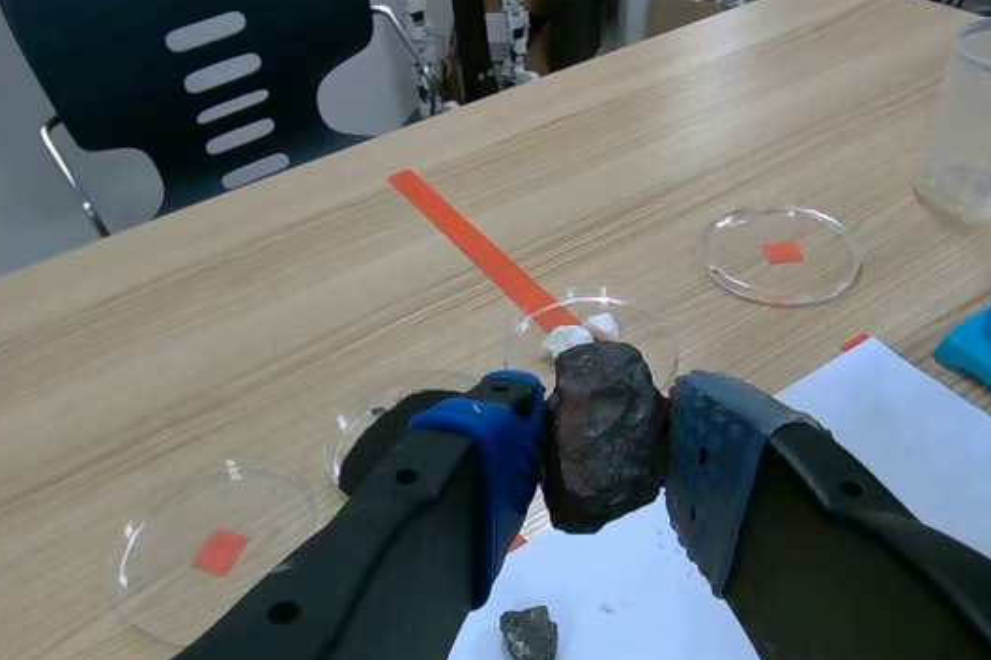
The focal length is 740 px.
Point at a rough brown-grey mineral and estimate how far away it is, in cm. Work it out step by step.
Location: (610, 414)
Edges: (601, 526), (611, 343)
Apparent span = sqrt((611 - 601)^2 + (526 - 343)^2) = 183 px
True span ≈ 3.3 cm
Distance = focal length * true span / apparent span = 740 * 3.3 / 183 = 13.3 cm
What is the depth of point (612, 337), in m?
0.389
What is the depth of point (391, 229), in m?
0.483
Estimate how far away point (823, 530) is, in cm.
9.5
